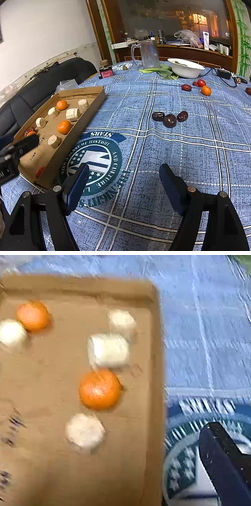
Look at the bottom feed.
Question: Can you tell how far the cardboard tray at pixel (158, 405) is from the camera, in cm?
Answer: About 22.2 cm

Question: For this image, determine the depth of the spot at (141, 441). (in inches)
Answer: About 8.9 in

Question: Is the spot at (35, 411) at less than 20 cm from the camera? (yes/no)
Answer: No

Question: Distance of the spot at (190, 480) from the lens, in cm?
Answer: About 20.5 cm

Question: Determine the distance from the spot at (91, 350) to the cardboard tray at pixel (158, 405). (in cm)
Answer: About 8.5 cm

